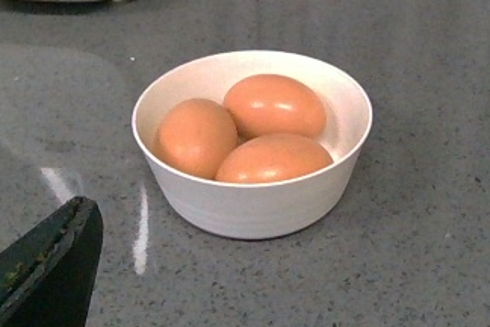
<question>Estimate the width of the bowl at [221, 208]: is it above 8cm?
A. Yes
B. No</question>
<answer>A</answer>
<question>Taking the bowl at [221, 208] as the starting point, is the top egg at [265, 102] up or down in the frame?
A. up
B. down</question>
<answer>A</answer>
